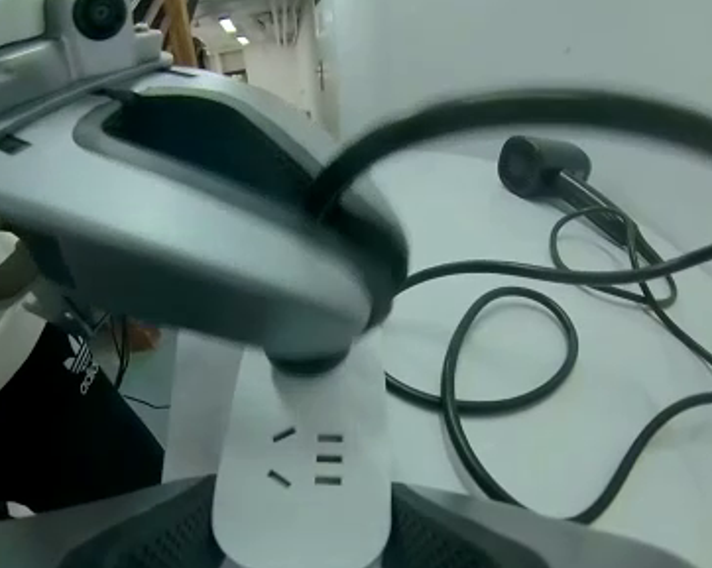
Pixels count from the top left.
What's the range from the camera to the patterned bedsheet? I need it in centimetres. I can't answer that: there isn't a patterned bedsheet in the photo.
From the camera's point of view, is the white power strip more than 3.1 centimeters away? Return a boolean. True
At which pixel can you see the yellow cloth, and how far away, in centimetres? I can't find the yellow cloth in this picture.
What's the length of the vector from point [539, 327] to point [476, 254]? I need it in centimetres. That's roughly 8.5 centimeters.
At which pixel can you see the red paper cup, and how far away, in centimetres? I don't see any red paper cup in this image.
